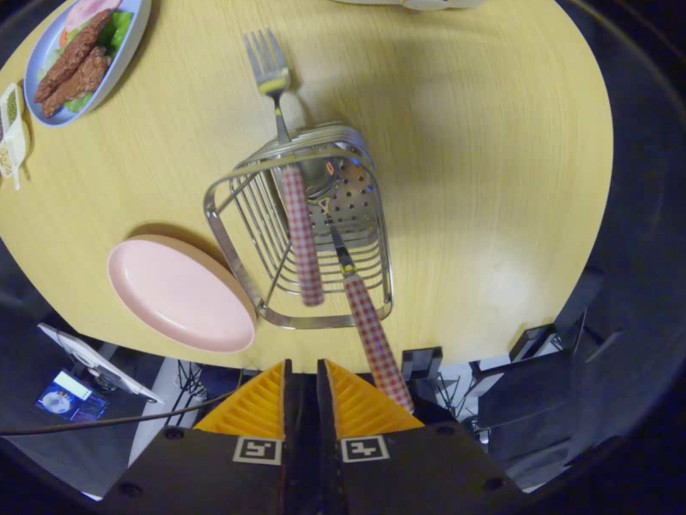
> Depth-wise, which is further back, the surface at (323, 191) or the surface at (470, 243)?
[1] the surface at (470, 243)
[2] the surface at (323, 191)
[1]
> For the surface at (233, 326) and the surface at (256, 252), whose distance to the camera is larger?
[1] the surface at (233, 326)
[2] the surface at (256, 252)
[1]
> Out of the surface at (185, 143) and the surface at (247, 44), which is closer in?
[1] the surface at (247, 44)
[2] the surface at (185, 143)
[1]
